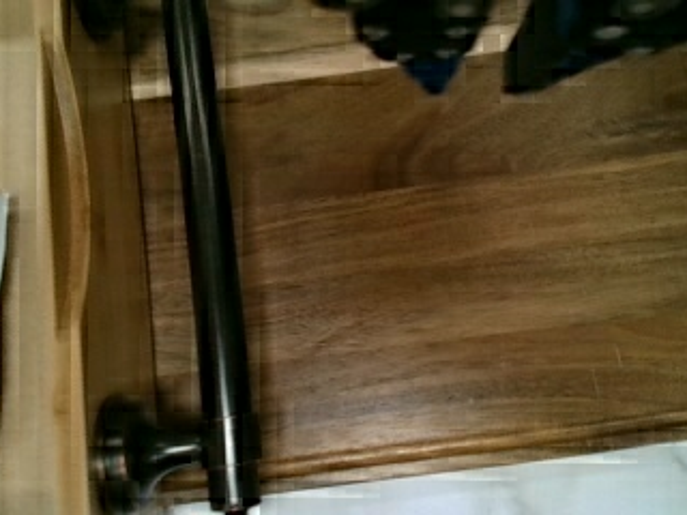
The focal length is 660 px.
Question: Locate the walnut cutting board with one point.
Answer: (484,290)

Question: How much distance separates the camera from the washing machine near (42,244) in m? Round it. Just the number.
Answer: washing machine not visible

